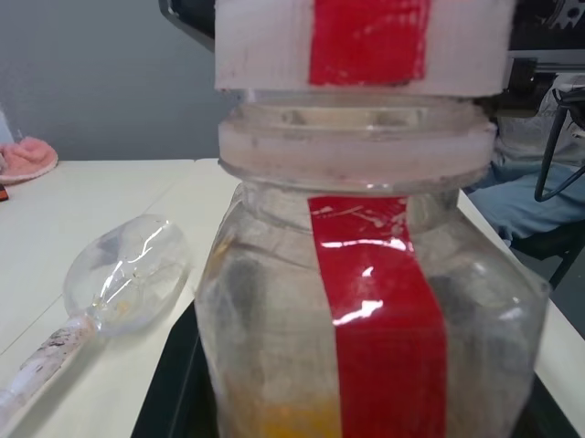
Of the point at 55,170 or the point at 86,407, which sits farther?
the point at 55,170

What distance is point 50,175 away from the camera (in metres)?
0.664

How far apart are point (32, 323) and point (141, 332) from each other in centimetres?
10.1

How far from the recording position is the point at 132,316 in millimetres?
261

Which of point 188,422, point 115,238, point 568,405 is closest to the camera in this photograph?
point 188,422

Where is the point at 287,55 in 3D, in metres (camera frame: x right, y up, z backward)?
(-0.002, 0.030, -0.068)

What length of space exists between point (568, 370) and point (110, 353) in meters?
0.307

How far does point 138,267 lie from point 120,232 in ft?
0.125

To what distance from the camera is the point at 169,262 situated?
30.6 centimetres

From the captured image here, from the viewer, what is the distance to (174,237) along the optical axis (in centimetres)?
30.6

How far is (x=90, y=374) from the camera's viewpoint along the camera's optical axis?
243 mm

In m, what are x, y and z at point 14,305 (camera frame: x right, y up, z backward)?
(-0.252, -0.078, -0.317)

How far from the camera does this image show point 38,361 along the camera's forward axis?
7.94 inches

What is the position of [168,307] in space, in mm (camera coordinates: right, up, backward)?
(-107, -75, -301)

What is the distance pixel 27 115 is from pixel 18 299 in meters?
0.645

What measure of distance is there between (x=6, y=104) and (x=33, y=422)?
81.6 cm

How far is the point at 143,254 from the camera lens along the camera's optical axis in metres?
0.282

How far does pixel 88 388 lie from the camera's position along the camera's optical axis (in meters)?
0.233

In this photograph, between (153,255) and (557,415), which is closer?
(557,415)

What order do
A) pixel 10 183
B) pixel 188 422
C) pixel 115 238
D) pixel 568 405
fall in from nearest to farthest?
1. pixel 188 422
2. pixel 568 405
3. pixel 115 238
4. pixel 10 183

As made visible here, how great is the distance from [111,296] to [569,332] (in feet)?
1.055

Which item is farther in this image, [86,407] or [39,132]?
[39,132]

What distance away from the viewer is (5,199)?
559 mm
